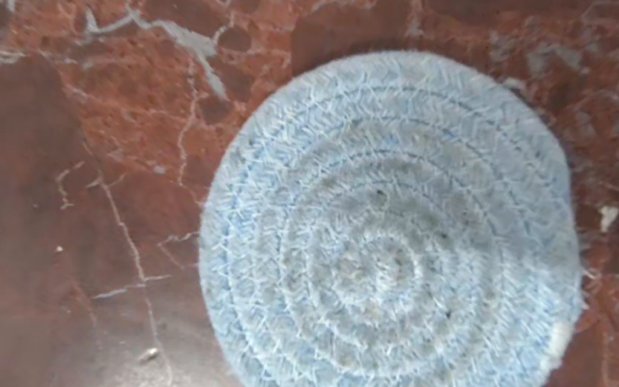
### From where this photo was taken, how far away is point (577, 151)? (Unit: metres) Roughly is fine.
0.13 m.

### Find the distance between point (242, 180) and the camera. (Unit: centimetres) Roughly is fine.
15 cm.

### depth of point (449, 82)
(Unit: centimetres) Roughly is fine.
13 cm.

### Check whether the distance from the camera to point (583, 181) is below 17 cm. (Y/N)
Y.

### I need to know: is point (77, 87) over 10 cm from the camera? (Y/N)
Y.

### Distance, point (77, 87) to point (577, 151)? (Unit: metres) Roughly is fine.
0.15 m.

